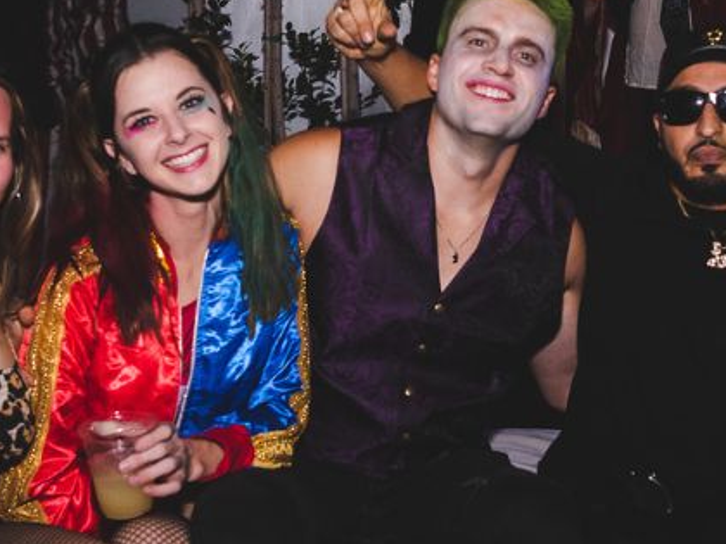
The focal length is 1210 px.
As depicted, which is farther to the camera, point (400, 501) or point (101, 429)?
point (400, 501)

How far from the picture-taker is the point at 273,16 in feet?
16.8

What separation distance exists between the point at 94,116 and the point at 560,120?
9.59 feet

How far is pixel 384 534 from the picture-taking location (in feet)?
7.13

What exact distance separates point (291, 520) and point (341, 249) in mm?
577

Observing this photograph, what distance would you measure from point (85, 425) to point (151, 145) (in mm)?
515

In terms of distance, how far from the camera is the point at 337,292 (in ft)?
7.69

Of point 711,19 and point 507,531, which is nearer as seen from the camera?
point 507,531

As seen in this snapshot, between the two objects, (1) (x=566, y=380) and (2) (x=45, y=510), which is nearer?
(2) (x=45, y=510)

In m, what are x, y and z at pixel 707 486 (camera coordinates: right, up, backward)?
(0.63, -0.39, -2.15)

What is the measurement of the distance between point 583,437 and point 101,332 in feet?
2.99

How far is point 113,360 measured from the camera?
2.11 m

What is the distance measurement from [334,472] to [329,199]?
1.77 feet

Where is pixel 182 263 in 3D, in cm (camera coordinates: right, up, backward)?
(-33, 1, -223)

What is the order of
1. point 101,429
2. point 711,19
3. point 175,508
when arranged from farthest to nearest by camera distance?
point 711,19 > point 175,508 > point 101,429

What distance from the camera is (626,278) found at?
2.27 meters

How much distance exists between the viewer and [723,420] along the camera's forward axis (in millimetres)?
2163

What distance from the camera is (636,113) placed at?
4635 mm

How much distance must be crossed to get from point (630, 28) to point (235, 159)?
272 cm

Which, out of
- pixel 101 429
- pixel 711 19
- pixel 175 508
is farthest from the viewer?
pixel 711 19

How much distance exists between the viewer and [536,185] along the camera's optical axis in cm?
242

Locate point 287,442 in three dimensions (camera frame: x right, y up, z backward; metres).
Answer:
(-0.14, -0.32, -2.23)

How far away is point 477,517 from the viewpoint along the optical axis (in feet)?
6.68
